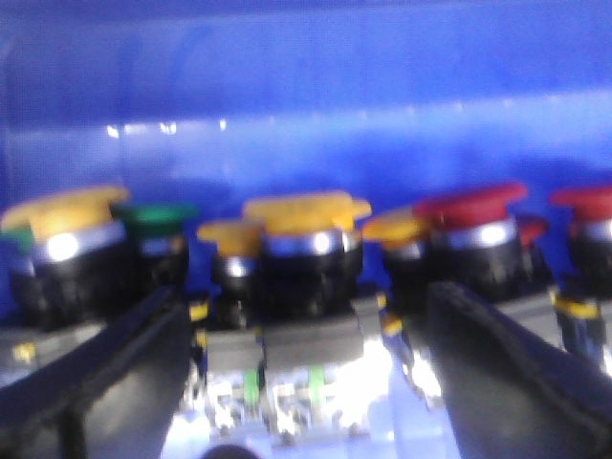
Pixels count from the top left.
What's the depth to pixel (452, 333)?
3.9 in

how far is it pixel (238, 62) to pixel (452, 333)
6.1 in

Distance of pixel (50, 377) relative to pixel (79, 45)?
6.9 in

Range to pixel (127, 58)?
8.1 in

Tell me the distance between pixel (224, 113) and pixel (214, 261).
2.7 in

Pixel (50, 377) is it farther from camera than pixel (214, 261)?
no

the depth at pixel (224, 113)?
8.2 in

